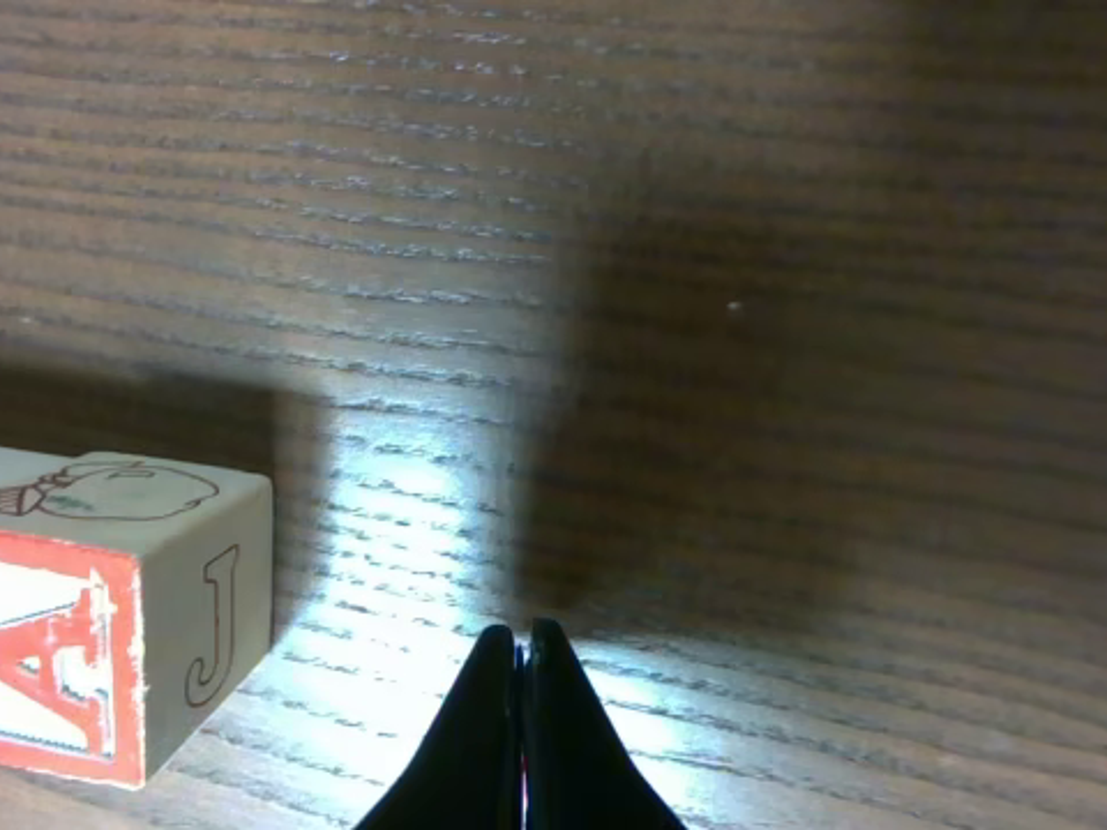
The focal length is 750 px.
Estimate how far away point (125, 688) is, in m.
0.083
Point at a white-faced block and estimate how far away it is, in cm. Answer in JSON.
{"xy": [95, 572], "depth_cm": 8.1}
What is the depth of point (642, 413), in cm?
9.5
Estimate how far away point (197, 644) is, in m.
0.092
